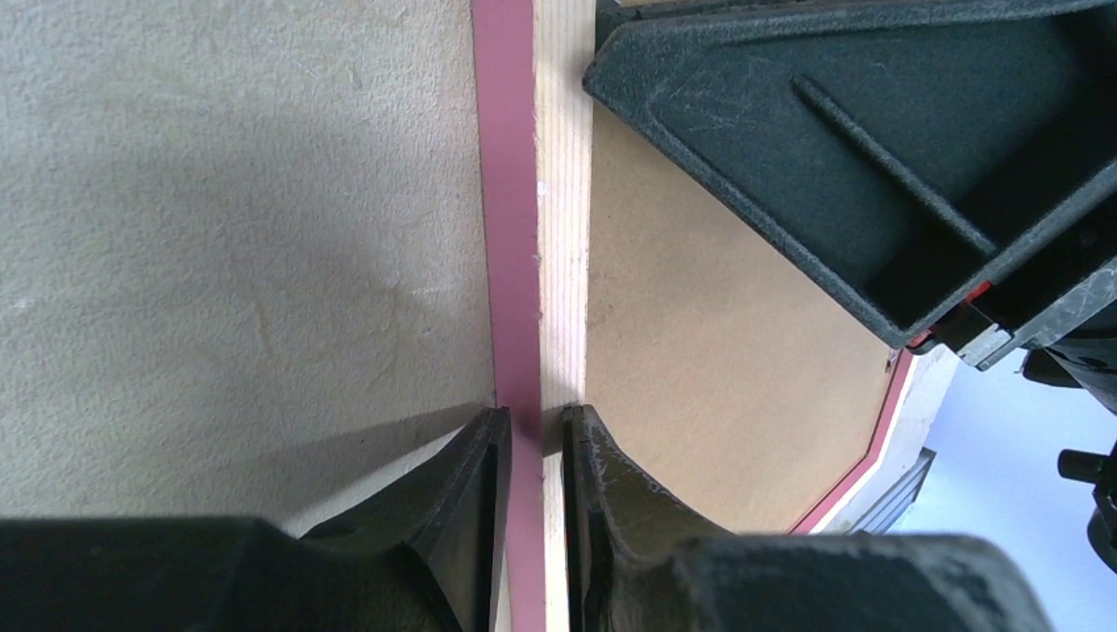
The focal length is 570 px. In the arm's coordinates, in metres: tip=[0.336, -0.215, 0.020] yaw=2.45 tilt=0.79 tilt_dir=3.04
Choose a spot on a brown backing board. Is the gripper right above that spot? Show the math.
Brown backing board: at (738, 378)
Spot straight below the gripper: (537, 417)
Error right in the image ~ 0.117 m
Error up in the image ~ -0.037 m (as if seen from straight overhead; perspective puts the point's pixel above the landing spot)
Image right, in the arm's axes = (cos(yaw), sin(yaw)) = (cos(2.45), sin(2.45)) = (-0.770, 0.638)
Image up, in the arm's axes = (-sin(yaw), cos(yaw)) = (-0.638, -0.770)
Move = error right * image right + error up * image up = 0.117 * (-0.770, 0.638) + (-0.037) * (-0.638, -0.770) = (-0.066, 0.103) m
Goal = tip + move = (0.336, -0.215) + (-0.066, 0.103) = (0.270, -0.112) m
Length of the move = sqrt((-0.066)**2 + 0.103**2) = 0.122 m
Lined up (within 0.02 m)? 0.122 >= 0.02, so no
